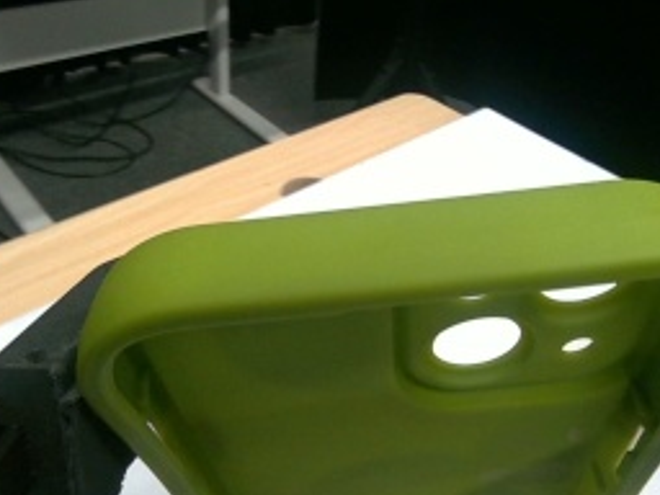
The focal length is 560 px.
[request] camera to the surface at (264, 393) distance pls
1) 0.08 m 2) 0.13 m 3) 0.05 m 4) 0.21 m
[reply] 1
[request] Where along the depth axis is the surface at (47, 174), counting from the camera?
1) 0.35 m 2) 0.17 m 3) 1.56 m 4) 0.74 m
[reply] 3
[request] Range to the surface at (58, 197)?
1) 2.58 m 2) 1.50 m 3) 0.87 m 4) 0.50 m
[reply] 2
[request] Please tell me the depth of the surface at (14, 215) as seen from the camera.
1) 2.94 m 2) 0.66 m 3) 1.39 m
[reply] 3
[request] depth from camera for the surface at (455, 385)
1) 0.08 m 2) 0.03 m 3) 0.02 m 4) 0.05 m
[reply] 1
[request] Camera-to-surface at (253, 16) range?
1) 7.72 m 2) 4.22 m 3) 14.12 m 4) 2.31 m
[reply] 4
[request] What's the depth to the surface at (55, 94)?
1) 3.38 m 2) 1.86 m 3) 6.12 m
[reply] 2
